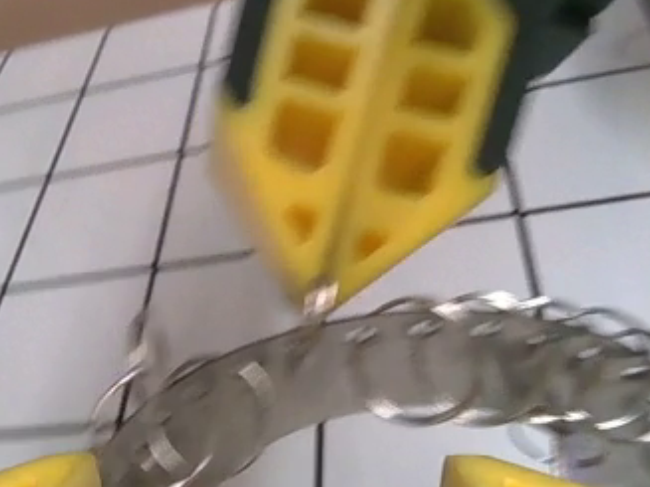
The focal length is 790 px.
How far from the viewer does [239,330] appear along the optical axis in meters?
0.397

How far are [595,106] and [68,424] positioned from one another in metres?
0.327

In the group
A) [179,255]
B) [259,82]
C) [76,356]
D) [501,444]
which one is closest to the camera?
[259,82]

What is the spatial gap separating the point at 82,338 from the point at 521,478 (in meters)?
0.367

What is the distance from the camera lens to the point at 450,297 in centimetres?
38.0

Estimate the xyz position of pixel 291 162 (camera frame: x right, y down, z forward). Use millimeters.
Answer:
(-6, -15, 140)

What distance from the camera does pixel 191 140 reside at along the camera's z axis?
518 millimetres

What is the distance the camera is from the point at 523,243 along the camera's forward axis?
391 millimetres

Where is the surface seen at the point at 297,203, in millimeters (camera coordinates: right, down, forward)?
(-5, -7, 130)

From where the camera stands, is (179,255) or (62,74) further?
(62,74)

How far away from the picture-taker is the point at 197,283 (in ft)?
1.401

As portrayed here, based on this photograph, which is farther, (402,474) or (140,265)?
(140,265)

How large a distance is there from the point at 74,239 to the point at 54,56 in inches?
9.70

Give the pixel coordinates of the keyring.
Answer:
(482, 372)

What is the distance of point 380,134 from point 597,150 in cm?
32.0

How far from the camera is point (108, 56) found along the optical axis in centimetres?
62.7

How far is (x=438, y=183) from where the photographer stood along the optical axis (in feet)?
0.435

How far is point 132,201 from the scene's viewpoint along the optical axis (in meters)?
0.489
